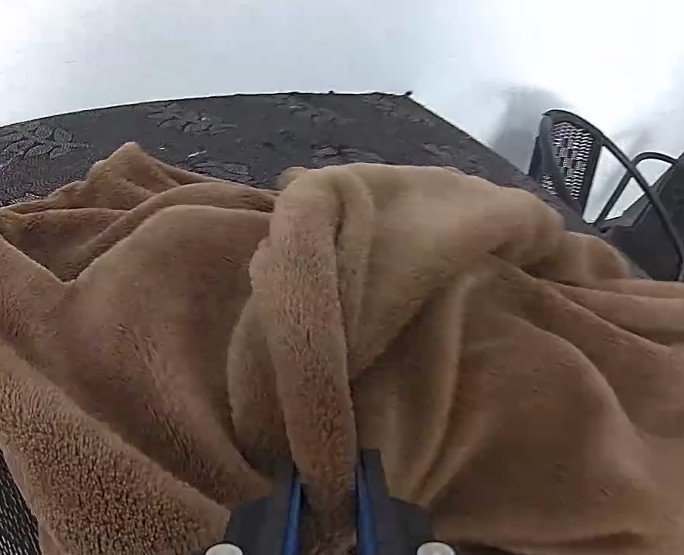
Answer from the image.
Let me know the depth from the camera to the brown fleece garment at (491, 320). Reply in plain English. 175 mm or so.
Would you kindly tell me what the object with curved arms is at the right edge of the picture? It is a dark chair with a woven mesh back.
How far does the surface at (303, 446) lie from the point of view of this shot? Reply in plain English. The camera is 108 mm from the surface at (303, 446).
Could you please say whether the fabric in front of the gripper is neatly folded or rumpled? The fabric is rumpled, with loose folds and creases.
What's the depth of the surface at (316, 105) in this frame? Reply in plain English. The camera is 581 mm from the surface at (316, 105).
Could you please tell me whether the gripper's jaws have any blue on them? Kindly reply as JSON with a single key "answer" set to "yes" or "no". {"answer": "yes"}
